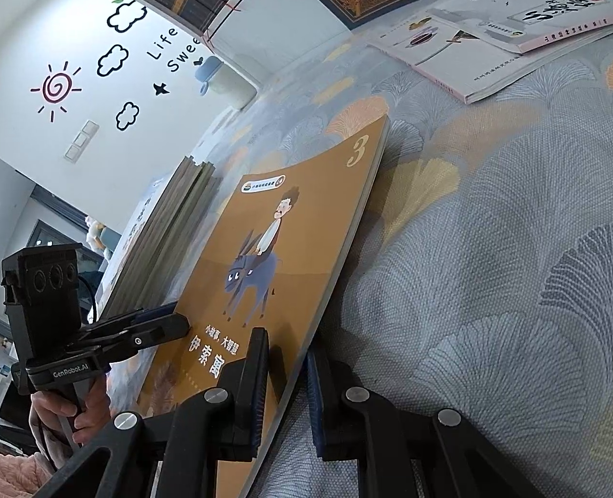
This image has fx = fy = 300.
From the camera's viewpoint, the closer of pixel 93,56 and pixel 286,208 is pixel 286,208.
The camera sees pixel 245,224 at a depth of 21cm.
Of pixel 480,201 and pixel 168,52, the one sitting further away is pixel 168,52.
